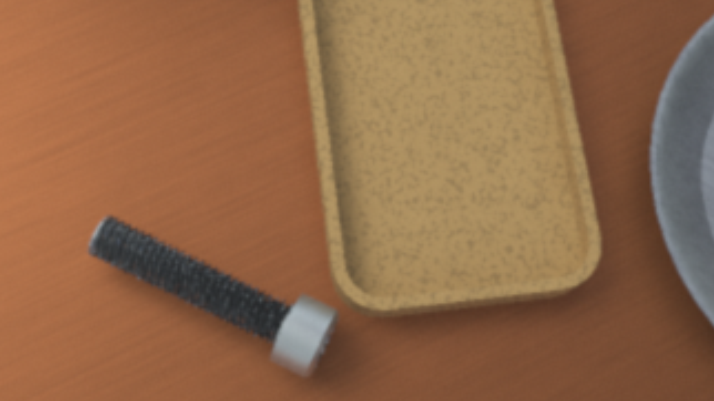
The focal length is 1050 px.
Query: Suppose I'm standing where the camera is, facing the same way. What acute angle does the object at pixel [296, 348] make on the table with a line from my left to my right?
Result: About 26°
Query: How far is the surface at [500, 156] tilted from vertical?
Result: About 90°
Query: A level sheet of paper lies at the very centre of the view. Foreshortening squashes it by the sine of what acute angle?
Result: About 73°
